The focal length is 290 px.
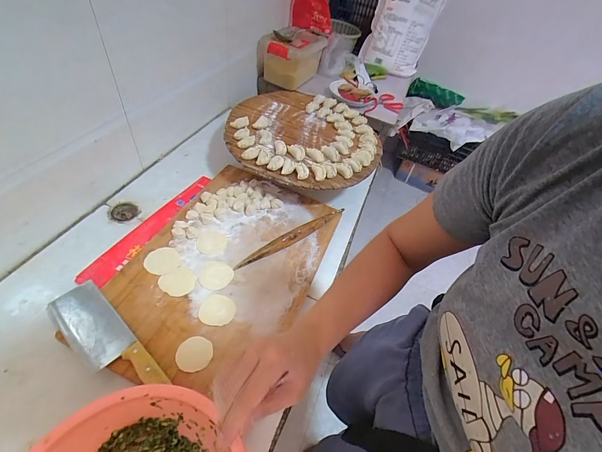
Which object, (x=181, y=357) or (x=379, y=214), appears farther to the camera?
(x=379, y=214)

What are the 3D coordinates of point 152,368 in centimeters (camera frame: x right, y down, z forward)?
(-24.6, 23.6, 48.1)

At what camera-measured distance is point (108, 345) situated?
0.50 metres

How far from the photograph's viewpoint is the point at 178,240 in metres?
0.67

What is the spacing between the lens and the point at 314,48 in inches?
44.08

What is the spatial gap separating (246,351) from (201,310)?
1.080 feet

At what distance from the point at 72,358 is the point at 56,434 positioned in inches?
6.22

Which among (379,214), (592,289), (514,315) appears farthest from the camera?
(379,214)

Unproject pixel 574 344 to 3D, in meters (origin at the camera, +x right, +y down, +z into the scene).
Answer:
(0.171, 0.074, 0.182)

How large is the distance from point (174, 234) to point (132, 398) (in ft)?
1.15

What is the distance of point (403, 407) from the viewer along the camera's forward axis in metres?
0.38

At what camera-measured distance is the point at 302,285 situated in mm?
649

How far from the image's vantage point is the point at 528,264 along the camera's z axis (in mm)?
216

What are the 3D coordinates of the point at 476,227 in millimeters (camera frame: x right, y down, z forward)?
(181, 1, 299)

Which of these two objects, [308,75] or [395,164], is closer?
[308,75]

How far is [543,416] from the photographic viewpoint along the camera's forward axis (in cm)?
18.8

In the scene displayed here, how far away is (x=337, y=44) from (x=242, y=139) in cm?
77.3

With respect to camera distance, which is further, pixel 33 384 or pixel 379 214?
pixel 379 214

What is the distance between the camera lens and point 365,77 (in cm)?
130.6

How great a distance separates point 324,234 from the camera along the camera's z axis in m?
0.76

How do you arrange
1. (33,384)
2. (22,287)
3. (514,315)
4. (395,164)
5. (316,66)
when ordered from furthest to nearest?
(395,164), (316,66), (22,287), (33,384), (514,315)

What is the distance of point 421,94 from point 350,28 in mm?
665

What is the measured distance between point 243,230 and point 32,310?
43.7 cm
